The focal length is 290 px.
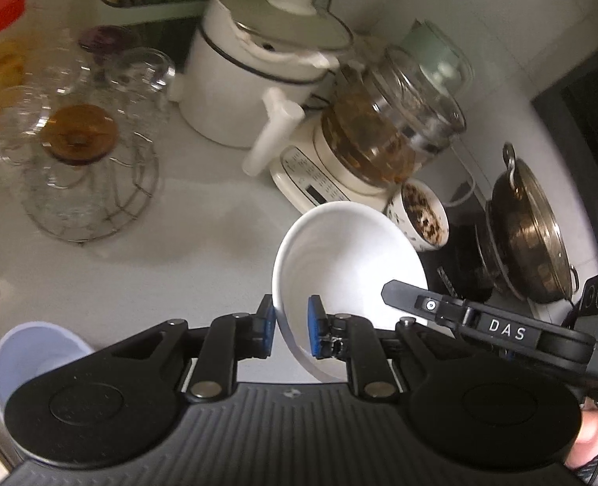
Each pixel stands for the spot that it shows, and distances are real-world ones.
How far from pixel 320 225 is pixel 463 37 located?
2.803 feet

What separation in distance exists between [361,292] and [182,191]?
23.4 cm

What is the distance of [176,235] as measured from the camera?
30.2 cm

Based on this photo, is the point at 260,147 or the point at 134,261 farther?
the point at 260,147

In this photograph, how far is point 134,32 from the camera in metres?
0.252

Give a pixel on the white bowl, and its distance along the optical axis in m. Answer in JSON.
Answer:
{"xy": [346, 262], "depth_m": 0.201}

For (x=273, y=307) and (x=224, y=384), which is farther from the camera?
(x=273, y=307)

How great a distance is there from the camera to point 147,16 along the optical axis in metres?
0.234

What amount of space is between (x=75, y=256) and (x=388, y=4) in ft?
3.241

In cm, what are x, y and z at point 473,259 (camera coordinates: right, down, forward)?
(38.0, 3.8, 56.4)

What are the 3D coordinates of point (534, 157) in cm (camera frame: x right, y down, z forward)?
(69.1, -24.1, 63.4)

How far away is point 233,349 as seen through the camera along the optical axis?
80 mm

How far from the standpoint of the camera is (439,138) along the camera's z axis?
31.5cm

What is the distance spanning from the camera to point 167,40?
300 mm

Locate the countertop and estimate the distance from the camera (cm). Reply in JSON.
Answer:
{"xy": [200, 238], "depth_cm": 31.5}

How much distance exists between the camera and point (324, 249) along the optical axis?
0.191 m

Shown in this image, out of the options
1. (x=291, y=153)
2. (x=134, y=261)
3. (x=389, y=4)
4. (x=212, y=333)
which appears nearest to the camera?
(x=212, y=333)

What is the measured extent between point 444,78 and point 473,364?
0.355m

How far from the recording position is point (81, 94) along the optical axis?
0.165 metres
